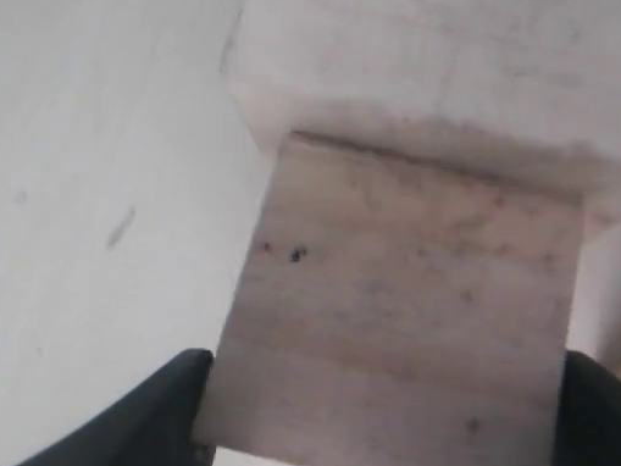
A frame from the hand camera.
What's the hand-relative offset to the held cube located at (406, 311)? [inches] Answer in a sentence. That's 0.2 inches right, 0.8 inches up and 0.3 inches back.
